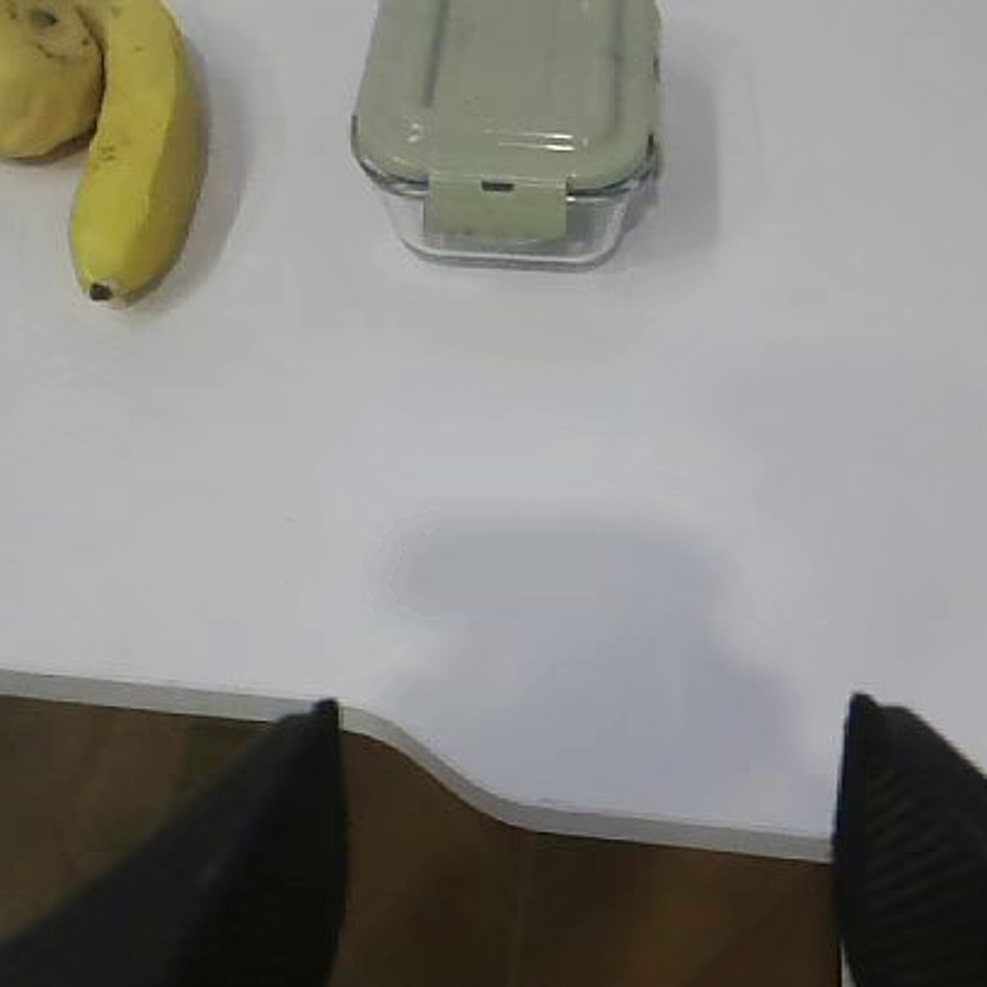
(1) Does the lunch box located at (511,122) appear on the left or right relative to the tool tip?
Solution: left
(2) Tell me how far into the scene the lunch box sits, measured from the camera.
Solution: about 15.2 inches
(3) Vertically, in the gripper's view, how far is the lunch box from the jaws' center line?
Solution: up by 1.4 inches
